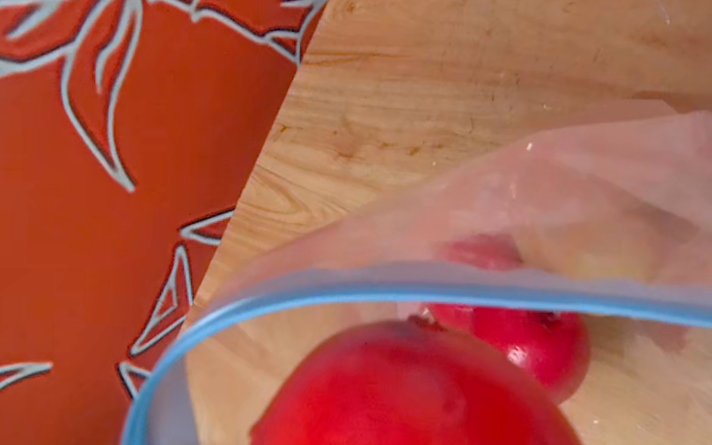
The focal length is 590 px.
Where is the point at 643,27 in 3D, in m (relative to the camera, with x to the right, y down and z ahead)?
(0.184, -0.115, 0.372)

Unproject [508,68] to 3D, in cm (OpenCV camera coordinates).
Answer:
(11.1, -10.3, 42.8)

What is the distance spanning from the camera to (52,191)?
518 mm

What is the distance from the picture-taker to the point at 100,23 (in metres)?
0.520

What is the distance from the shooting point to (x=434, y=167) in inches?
17.26

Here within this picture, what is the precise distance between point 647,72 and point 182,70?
40.1 centimetres

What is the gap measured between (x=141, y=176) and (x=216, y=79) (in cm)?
11.3

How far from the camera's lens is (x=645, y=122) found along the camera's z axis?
1.136 feet

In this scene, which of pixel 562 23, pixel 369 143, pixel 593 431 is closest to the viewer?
pixel 593 431

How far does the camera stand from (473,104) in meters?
0.437

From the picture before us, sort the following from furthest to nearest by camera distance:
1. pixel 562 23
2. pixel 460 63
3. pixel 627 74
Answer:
pixel 460 63 > pixel 562 23 > pixel 627 74

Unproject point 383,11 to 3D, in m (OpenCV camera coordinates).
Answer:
(0.027, -0.173, 0.540)

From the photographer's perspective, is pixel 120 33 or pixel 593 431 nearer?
pixel 593 431

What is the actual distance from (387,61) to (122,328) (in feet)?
1.118

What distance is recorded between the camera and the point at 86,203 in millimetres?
538

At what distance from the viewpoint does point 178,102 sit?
0.575 metres

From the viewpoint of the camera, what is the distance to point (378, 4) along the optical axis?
1.792 feet

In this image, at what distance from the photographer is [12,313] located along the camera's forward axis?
515 millimetres

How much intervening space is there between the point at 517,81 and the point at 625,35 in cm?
7.5

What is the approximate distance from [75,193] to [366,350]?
51.5 cm

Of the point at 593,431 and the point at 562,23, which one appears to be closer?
the point at 593,431

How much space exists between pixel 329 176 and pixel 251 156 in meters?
0.162

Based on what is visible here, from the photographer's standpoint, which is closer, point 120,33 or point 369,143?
point 369,143
